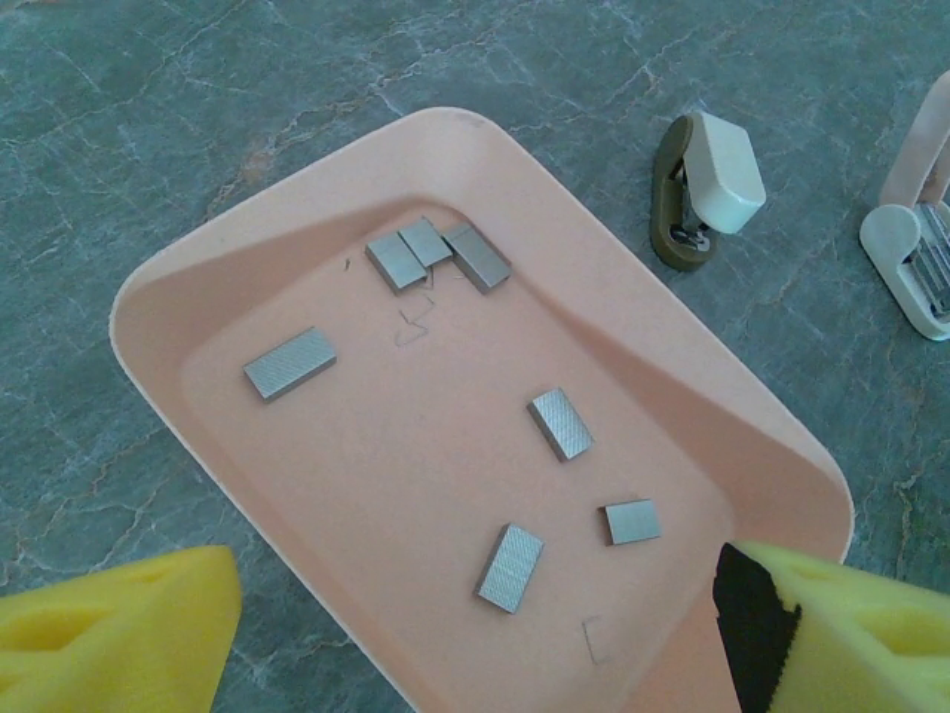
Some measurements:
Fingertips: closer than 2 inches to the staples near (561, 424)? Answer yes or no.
no
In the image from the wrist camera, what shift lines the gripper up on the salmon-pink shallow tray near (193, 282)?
left by 3.0 inches / up by 0.9 inches
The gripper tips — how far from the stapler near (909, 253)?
approximately 10.8 inches
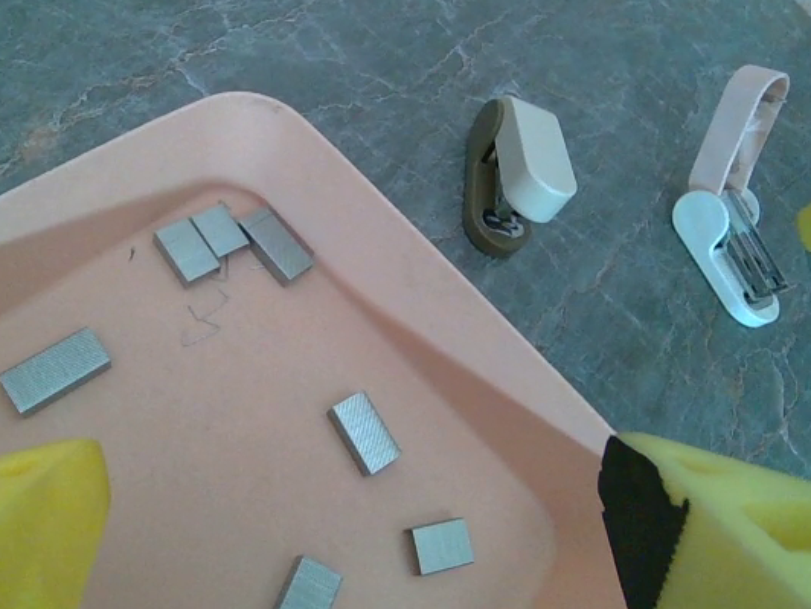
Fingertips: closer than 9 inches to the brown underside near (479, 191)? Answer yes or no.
yes
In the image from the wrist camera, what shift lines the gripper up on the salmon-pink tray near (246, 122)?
left by 1.3 inches / up by 1.0 inches
